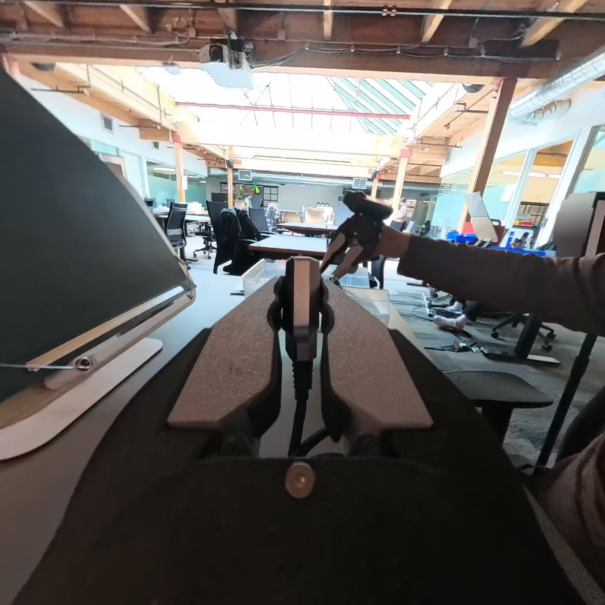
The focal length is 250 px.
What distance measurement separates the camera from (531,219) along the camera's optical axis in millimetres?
4269

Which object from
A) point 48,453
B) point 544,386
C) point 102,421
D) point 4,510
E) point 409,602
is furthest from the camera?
point 544,386

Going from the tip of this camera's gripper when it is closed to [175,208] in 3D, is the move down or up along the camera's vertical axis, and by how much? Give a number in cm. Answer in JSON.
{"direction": "up", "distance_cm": 129.6}

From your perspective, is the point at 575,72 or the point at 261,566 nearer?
the point at 261,566

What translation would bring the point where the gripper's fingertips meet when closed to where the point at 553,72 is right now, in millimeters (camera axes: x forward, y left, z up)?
(3141, -3252, 2967)

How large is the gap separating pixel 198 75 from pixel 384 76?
303.9 cm

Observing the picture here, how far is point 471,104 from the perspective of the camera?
4499 mm

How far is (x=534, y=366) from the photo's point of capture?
6.373 feet

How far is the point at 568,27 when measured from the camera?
3088 millimetres

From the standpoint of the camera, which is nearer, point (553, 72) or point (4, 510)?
point (4, 510)

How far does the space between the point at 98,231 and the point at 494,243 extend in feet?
9.549

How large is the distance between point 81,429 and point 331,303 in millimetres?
312

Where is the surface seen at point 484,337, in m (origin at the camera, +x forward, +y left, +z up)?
(2.386, -1.707, -0.333)

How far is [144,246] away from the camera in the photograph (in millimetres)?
354

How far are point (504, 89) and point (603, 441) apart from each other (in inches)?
195.38

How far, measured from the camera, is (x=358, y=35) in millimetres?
3342

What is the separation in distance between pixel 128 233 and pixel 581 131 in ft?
18.822

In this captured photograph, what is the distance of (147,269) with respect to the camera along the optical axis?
0.339 meters

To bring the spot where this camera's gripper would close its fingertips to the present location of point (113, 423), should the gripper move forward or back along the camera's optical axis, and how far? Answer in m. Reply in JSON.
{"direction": "back", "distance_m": 0.089}

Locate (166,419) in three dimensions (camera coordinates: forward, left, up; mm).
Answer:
(64, 34, -30)

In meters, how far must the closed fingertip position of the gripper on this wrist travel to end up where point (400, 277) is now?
4.886

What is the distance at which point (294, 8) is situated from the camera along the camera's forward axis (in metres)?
2.713

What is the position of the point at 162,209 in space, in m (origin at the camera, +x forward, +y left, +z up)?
(3.956, 2.178, 1.456)

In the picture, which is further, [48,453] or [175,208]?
[175,208]

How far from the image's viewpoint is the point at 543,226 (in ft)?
12.935

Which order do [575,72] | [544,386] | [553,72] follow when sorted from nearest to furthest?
[544,386]
[575,72]
[553,72]

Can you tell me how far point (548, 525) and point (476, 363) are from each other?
82.19 inches
